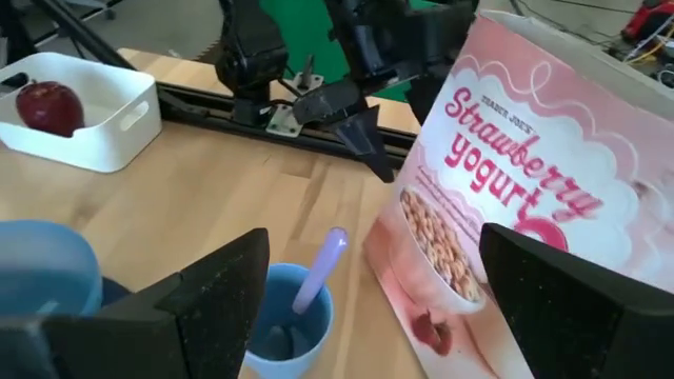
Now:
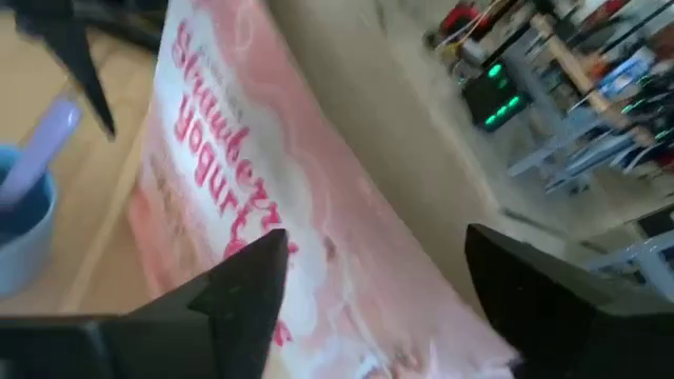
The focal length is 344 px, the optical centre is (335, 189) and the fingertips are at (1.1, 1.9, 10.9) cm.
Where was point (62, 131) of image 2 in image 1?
[336, 250]
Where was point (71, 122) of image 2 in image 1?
[341, 243]
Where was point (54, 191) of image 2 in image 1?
[331, 300]
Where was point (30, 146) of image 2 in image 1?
[315, 265]
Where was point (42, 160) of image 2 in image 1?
[323, 276]
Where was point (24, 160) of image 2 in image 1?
[312, 277]
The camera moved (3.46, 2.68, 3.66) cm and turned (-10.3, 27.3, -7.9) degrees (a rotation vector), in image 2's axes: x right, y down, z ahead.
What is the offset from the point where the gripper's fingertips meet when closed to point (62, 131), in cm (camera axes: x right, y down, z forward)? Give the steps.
Same point in image 1: (336, 250)
Lens distortion: small
Without the rotation = (336, 250) rotated by (10.3, -27.3, 7.9) degrees = (155, 177)
Parallax in x = 155 - 62 = 93 px
Pixels from centre = 155 - 335 = -180 px
Depth = (focal length × move right - pixels from centre × move ahead) / parallax = (344 × 3.46 - (-180) × 3.66) / 93 = (1190.24 - (-658.8)) / 93 = 1849.04 / 93 = 19.9 cm
Right of the camera ≈ -16.0 cm
Down from the camera ≈ -3.4 cm
Offset = (right, down, depth) - fingertips = (-16.0, -3.4, 19.9) - (1.1, 1.9, 10.9) = (-17.1, -5.3, 9.0) cm
Is that point where the fingertips would close? no
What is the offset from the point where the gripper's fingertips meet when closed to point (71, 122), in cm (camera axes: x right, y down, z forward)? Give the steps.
Same point in image 1: (341, 243)
Lens distortion: small
Without the rotation = (341, 243) rotated by (10.3, -27.3, 7.9) degrees = (162, 170)
Parallax in x = 162 - 71 = 91 px
Pixels from centre = 162 - 335 = -173 px
Depth = (focal length × move right - pixels from centre × move ahead) / parallax = (344 × 3.46 - (-173) × 3.66) / 91 = (1190.24 - (-633.18)) / 91 = 1823.42 / 91 = 20.0 cm
Right of the camera ≈ -15.6 cm
Down from the camera ≈ -3.9 cm
Offset = (right, down, depth) - fingertips = (-15.6, -3.9, 20.0) - (1.1, 1.9, 10.9) = (-16.7, -5.8, 9.1) cm
Is that point where the fingertips would close? no
